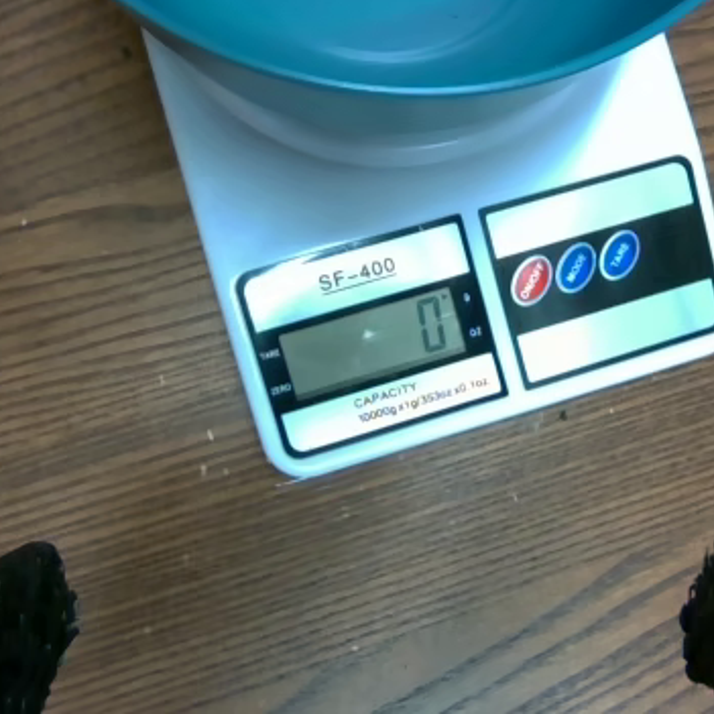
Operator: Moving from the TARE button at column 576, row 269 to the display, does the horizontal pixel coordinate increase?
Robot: no
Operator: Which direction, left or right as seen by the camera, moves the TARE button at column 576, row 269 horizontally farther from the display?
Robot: right
